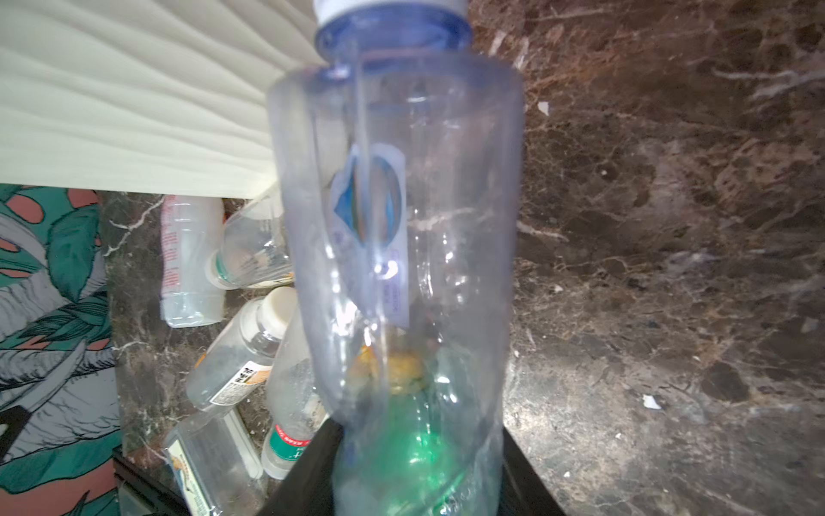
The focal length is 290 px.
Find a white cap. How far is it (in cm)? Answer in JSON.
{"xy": [279, 305], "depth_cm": 22.6}
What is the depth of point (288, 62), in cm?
15.4
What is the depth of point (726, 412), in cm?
13.6
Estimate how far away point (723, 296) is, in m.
0.134
